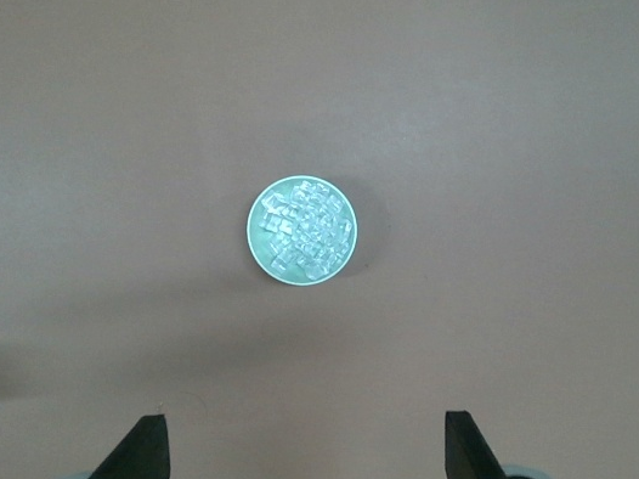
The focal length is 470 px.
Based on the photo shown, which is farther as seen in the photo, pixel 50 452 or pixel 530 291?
pixel 50 452

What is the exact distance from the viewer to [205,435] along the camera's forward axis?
2.174ft

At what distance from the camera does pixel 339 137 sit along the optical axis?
61.5 cm

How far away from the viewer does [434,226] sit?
0.623 meters

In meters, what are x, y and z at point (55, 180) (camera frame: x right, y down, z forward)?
(-0.348, -0.078, 0.631)

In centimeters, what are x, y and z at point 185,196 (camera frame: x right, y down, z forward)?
(-17.7, -5.7, 62.8)

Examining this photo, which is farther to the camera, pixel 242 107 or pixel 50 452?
pixel 50 452

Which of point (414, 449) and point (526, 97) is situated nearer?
point (526, 97)

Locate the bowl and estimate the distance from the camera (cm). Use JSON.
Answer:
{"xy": [303, 230], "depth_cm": 59.7}

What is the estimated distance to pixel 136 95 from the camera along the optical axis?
61.7cm

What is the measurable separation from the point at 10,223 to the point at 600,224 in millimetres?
791

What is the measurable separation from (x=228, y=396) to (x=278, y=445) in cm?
10.0

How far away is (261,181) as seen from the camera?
0.624 m

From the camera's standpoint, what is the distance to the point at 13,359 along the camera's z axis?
2.160 ft

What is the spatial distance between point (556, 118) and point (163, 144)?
515mm

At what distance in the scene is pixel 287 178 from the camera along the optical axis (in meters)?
0.572

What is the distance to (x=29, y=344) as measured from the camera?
0.656 metres

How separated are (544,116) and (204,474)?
68.1cm
